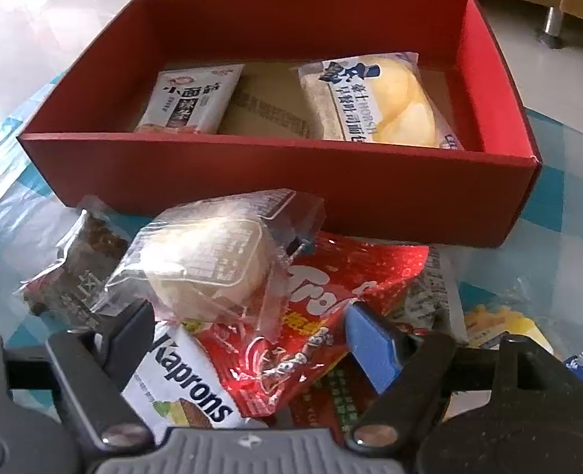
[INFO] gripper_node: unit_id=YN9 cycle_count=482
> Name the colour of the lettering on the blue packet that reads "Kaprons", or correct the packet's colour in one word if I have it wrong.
White
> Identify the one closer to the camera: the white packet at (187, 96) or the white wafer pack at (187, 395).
the white wafer pack
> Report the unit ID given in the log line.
YN9
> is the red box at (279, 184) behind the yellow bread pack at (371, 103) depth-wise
no
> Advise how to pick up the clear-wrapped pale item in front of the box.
Grip gently to avoid crushing it.
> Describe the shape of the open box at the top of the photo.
Rectangular, with an open top
